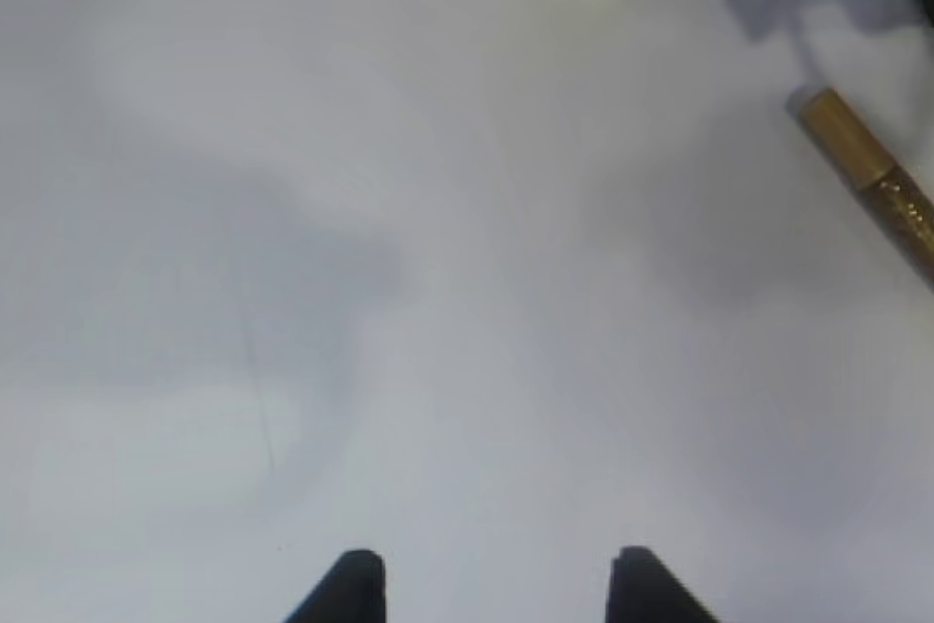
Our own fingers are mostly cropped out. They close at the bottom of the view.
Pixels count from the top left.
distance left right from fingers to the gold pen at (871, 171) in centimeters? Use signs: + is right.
+11.3
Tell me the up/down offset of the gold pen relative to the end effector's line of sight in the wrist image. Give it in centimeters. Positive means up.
+4.1
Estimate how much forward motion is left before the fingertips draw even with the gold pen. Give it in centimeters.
15.9
